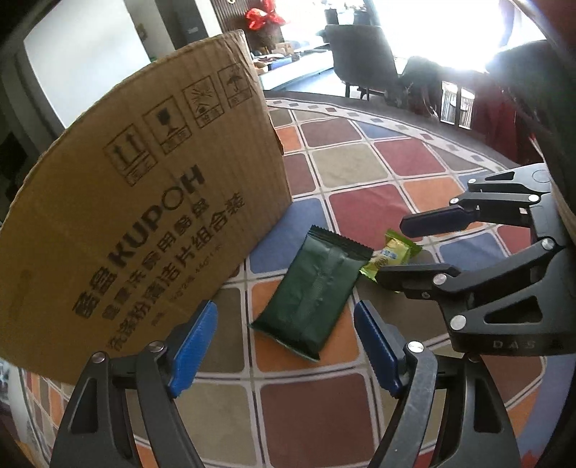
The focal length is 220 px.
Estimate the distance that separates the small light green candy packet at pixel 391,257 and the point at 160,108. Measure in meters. ~0.156 metres
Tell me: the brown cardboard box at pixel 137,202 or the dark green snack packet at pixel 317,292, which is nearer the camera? the brown cardboard box
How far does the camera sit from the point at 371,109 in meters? ~0.275 metres
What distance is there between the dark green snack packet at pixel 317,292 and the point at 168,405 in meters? ~0.112 metres
